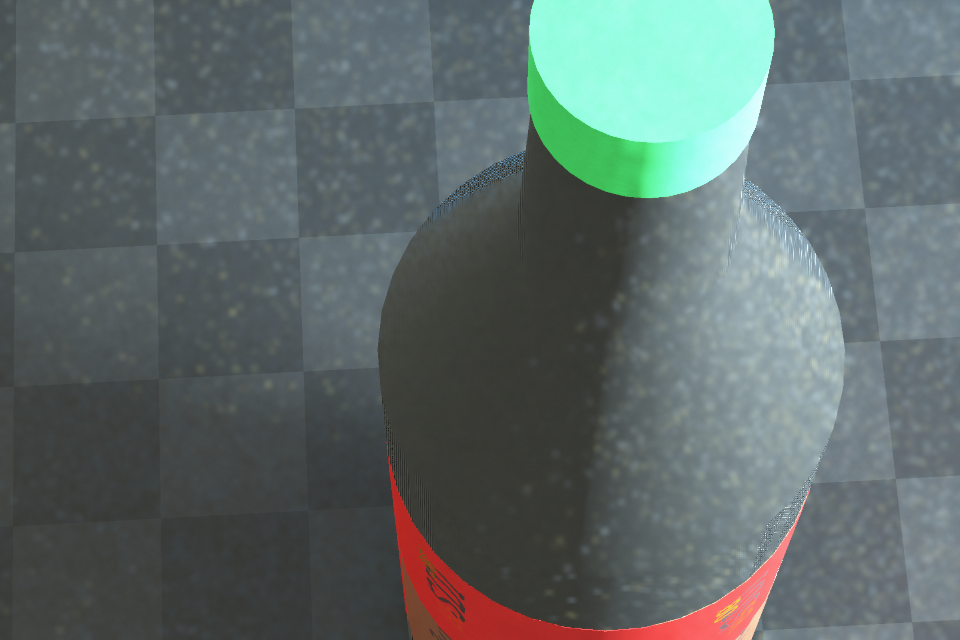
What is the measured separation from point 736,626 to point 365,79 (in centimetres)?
21.3

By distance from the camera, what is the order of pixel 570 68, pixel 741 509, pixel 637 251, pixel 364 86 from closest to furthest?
pixel 570 68
pixel 637 251
pixel 741 509
pixel 364 86

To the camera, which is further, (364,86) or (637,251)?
(364,86)

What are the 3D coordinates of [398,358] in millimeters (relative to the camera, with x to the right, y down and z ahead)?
(-13, 6, 426)

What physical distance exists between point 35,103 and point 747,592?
26.2 cm

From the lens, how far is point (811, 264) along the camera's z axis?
429 millimetres

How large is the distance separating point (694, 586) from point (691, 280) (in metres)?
0.084

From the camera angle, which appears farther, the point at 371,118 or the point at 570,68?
the point at 371,118

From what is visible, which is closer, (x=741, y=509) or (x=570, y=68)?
(x=570, y=68)

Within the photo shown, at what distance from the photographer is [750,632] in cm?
52.9

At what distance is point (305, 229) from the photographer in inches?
25.31

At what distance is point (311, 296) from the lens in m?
0.637

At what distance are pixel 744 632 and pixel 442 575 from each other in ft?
0.242

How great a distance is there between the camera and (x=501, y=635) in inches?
18.75

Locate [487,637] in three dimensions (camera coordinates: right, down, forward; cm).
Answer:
(0.1, 5.7, 48.3)

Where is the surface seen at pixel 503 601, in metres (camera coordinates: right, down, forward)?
(0.004, 0.048, 0.453)

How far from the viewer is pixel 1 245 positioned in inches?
25.26

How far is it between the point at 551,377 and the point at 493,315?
1.3 cm

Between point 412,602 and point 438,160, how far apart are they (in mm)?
152

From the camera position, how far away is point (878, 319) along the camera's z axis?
2.081 feet

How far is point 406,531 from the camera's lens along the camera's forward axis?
0.479 m

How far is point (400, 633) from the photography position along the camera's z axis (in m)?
0.608

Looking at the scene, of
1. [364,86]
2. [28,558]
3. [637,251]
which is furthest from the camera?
[364,86]
